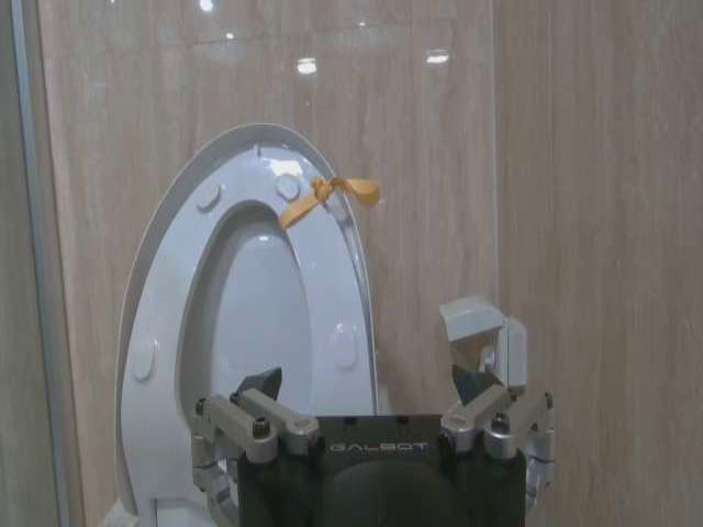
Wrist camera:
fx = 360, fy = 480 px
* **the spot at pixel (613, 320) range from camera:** 44.9 cm.
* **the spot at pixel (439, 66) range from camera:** 82.7 cm.
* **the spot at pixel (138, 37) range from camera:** 83.0 cm.
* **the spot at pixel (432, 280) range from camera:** 86.3 cm.
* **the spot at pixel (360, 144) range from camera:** 85.0 cm.
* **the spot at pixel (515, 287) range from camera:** 75.3 cm.
